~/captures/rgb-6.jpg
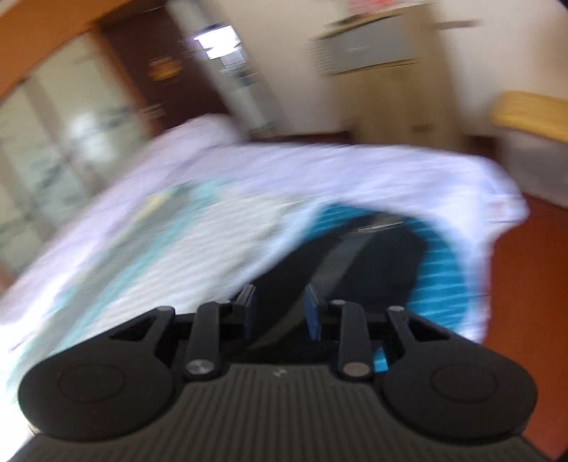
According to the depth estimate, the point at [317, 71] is 153.2 cm from the camera.
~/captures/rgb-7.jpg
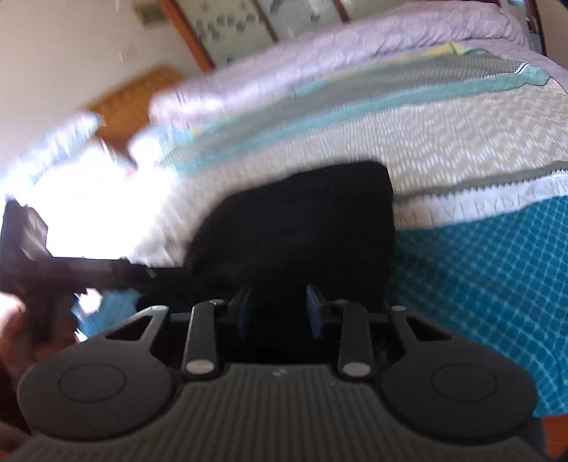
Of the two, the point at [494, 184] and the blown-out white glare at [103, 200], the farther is the blown-out white glare at [103, 200].
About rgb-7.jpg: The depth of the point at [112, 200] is 101.6 cm.
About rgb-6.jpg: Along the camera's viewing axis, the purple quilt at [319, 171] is 47.8 cm out.
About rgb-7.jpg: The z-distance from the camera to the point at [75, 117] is 85.5 cm.
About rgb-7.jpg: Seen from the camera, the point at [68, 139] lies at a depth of 81.8 cm.
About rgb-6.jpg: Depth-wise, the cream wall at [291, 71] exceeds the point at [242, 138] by 44.5 cm.
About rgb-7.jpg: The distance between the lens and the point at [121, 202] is 92.9 cm.
